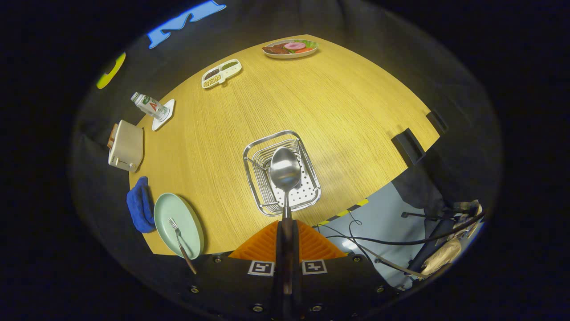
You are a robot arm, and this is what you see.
Of point x=311, y=159 and the divided snack tray at x=221, y=73, the more distant from the viewpoint is the divided snack tray at x=221, y=73.
The z-distance from the camera to point x=372, y=179 is 23.4 centimetres.
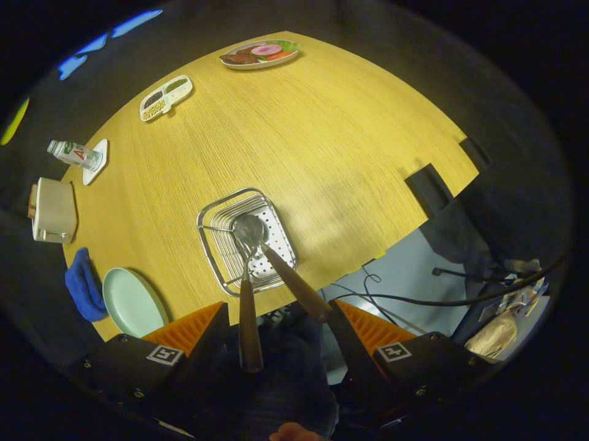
Of point x=345, y=222 and point x=238, y=94, the more distant from the viewpoint is point x=238, y=94.
The z-distance from the camera to point x=346, y=183 is 27.1 centimetres.
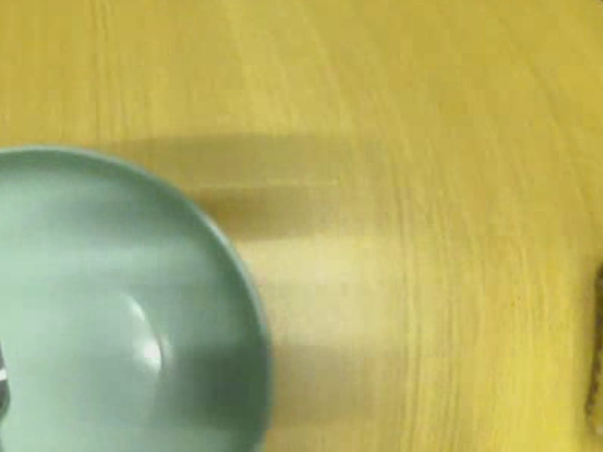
Of the tabletop at x=367, y=46 and the green plate at x=139, y=229, the more distant from the viewpoint is the tabletop.
The z-distance from the camera to point x=17, y=270 is 18.8 centimetres.
